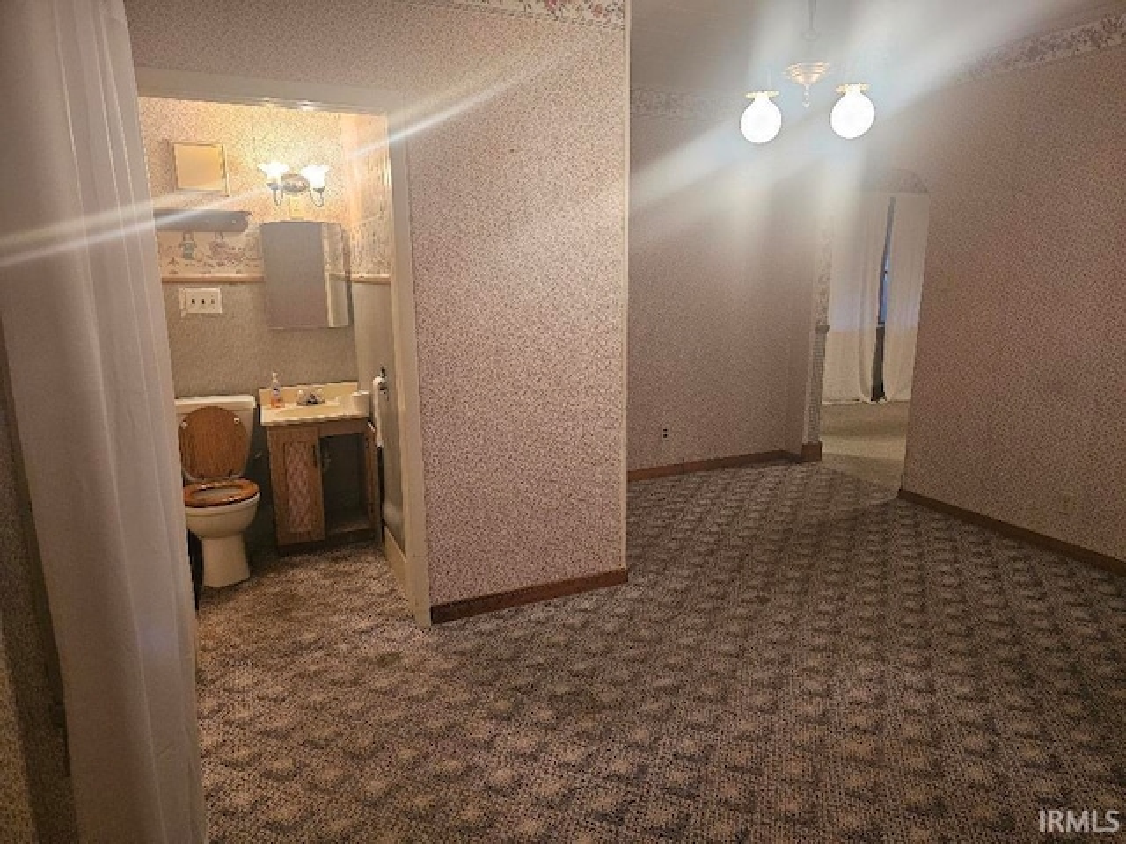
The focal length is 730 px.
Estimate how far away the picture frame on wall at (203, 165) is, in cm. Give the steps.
Edges: (173, 168), (227, 169)
Actual size ~ 27.7 cm
Size in pixels = sqrt((227 - 173)**2 + (169 - 168)**2) = 54 px
Depth = focal length * actual size / size in pixels = 730 * 27.7 / 54 = 374.5 cm
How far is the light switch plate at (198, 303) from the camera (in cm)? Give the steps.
Edges: (179, 301), (222, 301)
Actual size ~ 23.2 cm
Size in pixels = 222 - 179 = 43 px
Depth = focal length * actual size / size in pixels = 730 * 23.2 / 43 = 393.9 cm
